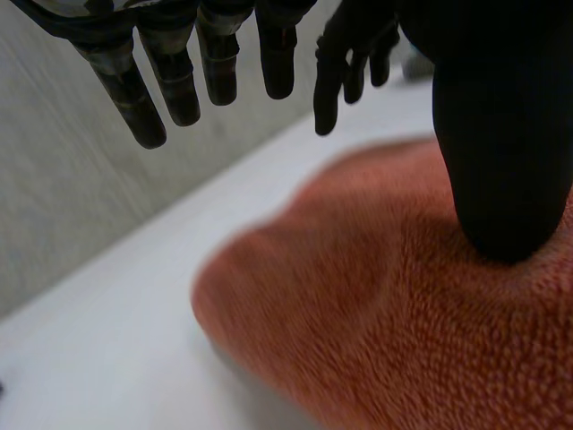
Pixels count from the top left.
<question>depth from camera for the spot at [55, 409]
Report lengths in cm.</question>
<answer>26cm</answer>
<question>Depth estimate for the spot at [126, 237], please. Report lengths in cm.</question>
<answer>62cm</answer>
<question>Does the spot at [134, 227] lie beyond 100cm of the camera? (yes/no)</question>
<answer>no</answer>
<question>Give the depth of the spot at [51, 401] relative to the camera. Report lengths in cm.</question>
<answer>28cm</answer>
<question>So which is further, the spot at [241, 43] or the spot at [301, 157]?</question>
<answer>the spot at [241, 43]</answer>
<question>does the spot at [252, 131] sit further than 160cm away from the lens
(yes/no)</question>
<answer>no</answer>
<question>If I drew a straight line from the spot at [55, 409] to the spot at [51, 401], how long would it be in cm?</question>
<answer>2cm</answer>
